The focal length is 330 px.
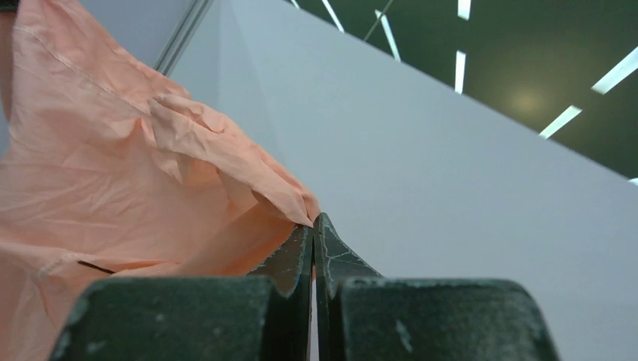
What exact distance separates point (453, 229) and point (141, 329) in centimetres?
58.6

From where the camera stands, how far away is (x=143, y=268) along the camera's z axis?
0.218 meters

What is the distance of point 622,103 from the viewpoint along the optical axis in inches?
83.90

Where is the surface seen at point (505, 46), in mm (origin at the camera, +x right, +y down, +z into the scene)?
(1452, -1048, 2495)

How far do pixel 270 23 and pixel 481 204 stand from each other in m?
0.599

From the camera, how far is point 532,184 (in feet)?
1.714

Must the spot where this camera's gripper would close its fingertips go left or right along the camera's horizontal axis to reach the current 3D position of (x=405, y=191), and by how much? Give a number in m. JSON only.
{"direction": "right", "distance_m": 0.162}

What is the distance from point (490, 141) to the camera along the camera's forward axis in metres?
0.554

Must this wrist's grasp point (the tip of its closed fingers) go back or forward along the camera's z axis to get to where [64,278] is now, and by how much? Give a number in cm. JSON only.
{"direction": "forward", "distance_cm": 5.5}

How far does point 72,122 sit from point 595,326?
0.675 m

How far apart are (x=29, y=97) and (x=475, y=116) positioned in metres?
0.593

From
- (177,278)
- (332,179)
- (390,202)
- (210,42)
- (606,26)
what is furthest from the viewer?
(606,26)

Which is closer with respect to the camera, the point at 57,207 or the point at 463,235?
the point at 57,207

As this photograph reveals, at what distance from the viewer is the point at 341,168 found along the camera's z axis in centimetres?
64.6

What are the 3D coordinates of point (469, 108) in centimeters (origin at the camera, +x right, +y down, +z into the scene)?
(27.1, -13.0, 57.5)

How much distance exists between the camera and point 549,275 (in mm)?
496

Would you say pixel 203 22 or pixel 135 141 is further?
pixel 203 22

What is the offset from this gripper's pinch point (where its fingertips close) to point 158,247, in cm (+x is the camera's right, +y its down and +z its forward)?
(-11.4, 3.1, 8.5)

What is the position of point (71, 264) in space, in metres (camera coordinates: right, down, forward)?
(-0.159, 0.053, 0.208)

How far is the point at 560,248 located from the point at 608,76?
6.826ft

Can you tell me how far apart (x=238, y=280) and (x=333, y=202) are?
611 mm

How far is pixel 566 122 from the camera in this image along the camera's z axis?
8.743 feet

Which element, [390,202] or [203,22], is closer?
[390,202]

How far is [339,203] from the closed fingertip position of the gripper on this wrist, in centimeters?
49.2

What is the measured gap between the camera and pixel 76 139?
0.235 m

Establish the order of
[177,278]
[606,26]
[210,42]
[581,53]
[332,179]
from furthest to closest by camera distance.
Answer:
[581,53]
[606,26]
[210,42]
[332,179]
[177,278]

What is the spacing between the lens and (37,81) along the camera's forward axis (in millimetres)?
230
